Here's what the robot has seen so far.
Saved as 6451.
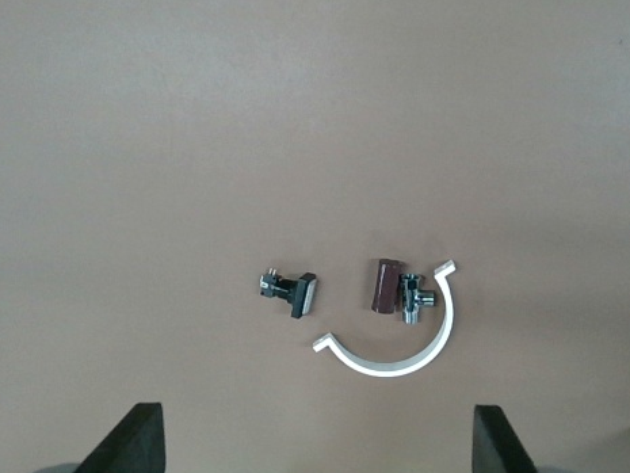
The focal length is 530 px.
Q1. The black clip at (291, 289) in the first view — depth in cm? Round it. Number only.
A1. 63

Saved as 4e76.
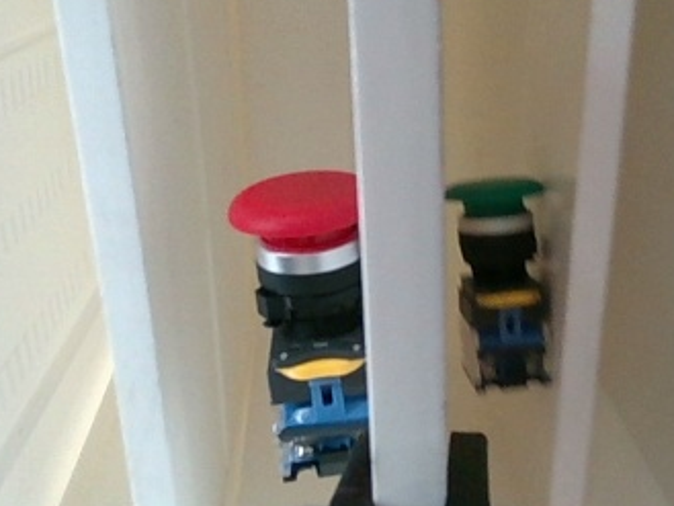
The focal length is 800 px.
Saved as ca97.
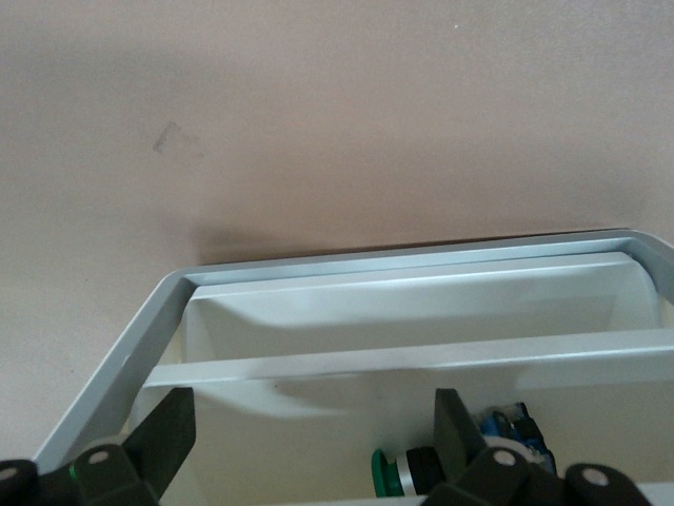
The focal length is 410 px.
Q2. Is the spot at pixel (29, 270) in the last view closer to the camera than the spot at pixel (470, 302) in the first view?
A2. Yes

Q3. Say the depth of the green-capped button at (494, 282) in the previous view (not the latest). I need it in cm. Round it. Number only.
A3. 30

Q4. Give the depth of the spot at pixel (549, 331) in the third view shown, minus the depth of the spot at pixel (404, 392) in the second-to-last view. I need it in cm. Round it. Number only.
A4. 12

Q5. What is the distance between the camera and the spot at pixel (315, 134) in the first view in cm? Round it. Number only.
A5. 61

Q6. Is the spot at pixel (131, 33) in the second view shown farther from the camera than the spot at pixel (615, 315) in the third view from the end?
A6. No

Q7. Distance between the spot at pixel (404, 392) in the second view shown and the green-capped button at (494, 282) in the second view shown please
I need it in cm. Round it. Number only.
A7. 18

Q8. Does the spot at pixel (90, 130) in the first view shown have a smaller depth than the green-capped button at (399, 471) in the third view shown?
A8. No

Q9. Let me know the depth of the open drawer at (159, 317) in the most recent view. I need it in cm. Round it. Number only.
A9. 21

